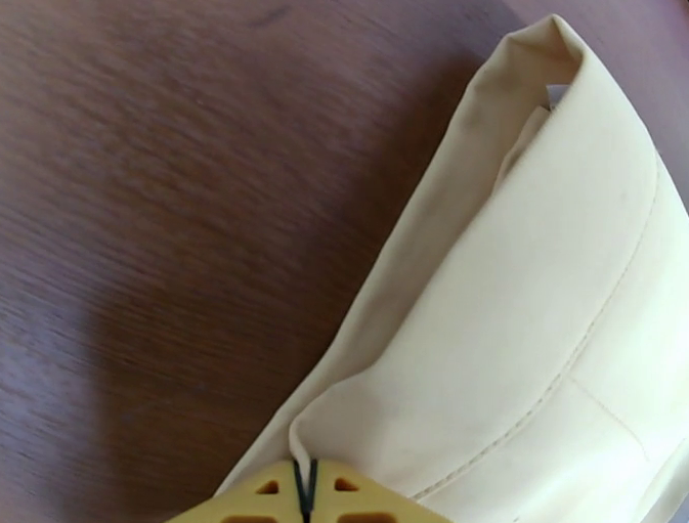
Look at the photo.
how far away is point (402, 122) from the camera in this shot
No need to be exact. roughly 4 inches
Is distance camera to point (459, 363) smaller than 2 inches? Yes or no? no
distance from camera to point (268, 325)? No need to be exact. roughly 3 inches
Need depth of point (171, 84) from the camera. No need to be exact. roughly 3 inches
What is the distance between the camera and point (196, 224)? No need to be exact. roughly 3 inches
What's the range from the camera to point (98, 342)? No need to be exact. roughly 3 inches
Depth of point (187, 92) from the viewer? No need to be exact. roughly 3 inches
